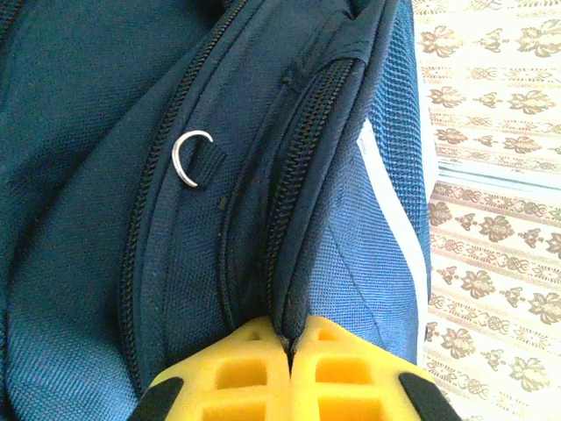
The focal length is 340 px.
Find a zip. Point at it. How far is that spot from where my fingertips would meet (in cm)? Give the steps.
Where the fingertips would meet: pixel (290, 336), depth ~ 9.4 cm
Zip: pixel (318, 104), depth ~ 8.2 cm
Ahead = object depth - fingertip depth = 8.2 - 9.4 = -1.2 cm
Right of the fingertips ~ 0.7 cm
Down from the fingertips ~ -6.0 cm
Distance = sqrt(ahead**2 + right**2 + down**2) = sqrt((-1.2)**2 + 0.7**2 + (-6.0)**2) = 6.2 cm
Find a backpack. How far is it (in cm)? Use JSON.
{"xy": [211, 160], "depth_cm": 8.9}
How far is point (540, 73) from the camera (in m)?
0.51
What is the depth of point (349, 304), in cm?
10.9
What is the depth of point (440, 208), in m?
0.88
